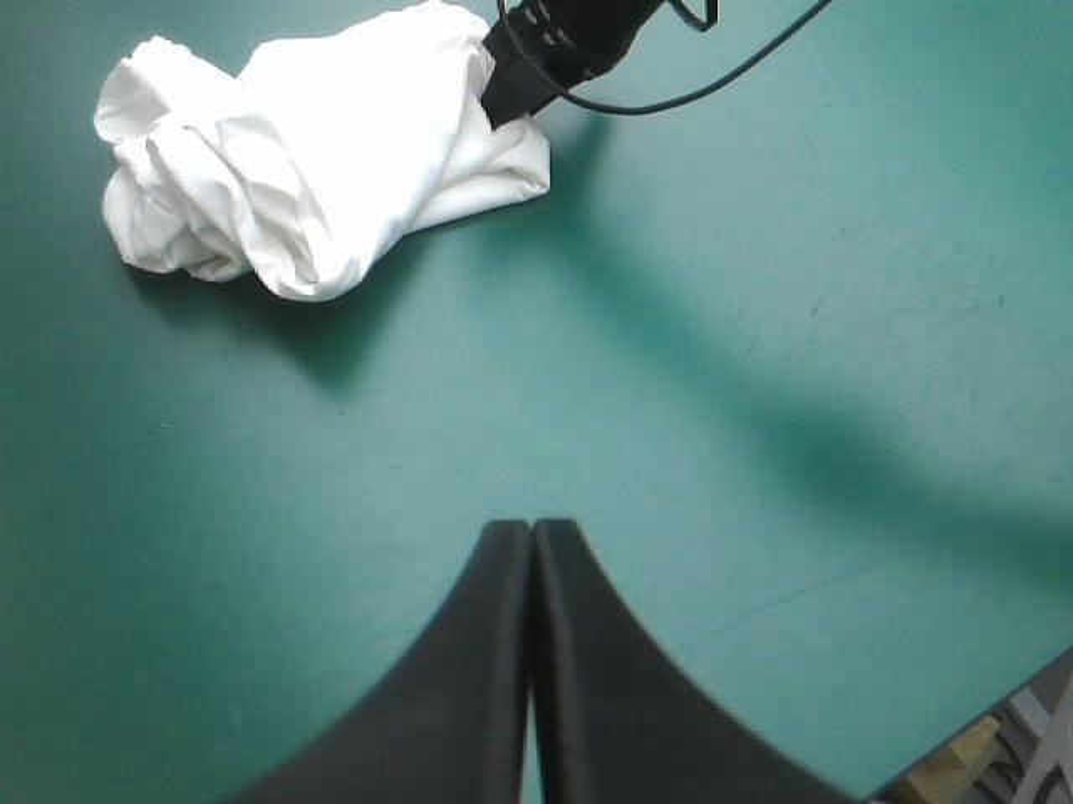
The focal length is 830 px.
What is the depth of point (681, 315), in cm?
49.4
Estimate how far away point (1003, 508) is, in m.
0.460
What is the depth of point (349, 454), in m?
0.431
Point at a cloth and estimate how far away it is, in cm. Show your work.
Position in the image: (352, 141)
Edges: (108, 186), (535, 128)
Size in pixels = √((535 - 108)² + (186 - 128)²) = 431 px
Actual size ≈ 24.1 cm
Distance from the camera = focal length · actual size / size in pixels = 830 · 24.1 / 431 = 46.4 cm
